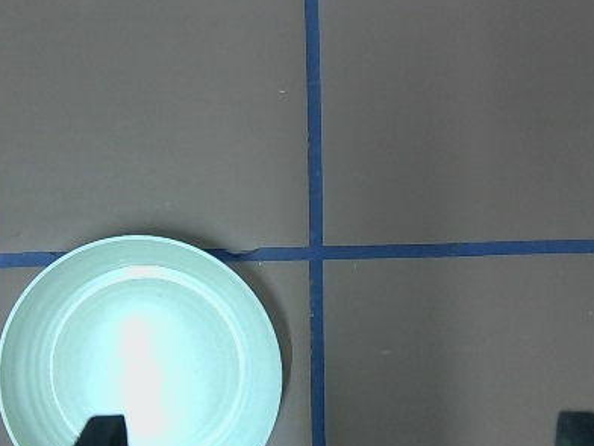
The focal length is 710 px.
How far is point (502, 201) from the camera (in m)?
0.508
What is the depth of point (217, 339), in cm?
50.8
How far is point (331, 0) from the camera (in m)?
0.497
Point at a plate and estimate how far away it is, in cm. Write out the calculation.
Pixel: (137, 328)
Edge pixels: (7, 320), (273, 425)
Apparent size = sqrt((273 - 7)^2 + (425 - 320)^2) = 286 px
Physical size ≈ 19.8 cm
Depth = focal length * physical size / apparent size = 710 * 19.8 / 286 = 49.2 cm
